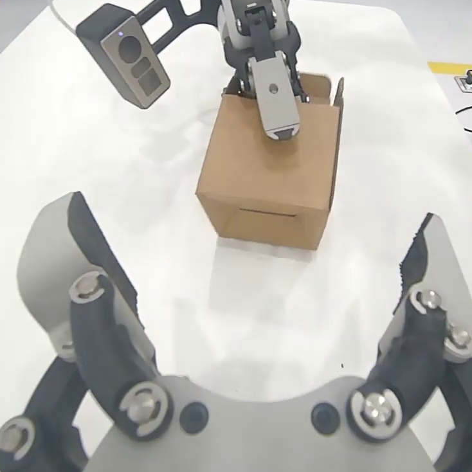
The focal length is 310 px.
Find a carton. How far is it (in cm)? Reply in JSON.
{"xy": [271, 167], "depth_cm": 19.2}
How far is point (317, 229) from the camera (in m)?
0.21
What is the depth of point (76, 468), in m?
0.06
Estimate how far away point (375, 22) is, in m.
0.51
